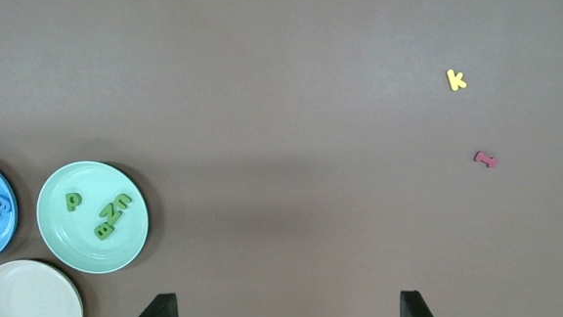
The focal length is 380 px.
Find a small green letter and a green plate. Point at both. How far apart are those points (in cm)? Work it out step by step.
Small green letter: pixel (72, 198), depth ~ 65.7 cm
Green plate: pixel (92, 211), depth ~ 65.9 cm
Difference in the image plane ~ 4.1 cm
Depth difference = 65.9 - 65.7 = 0.2 cm
Total distance = sqrt(difference in the image plane**2 + depth difference**2) = sqrt(4.1**2 + 0.2**2) = 4.1 cm
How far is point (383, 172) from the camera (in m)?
0.623
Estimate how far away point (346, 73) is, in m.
0.607
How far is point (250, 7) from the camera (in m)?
0.603
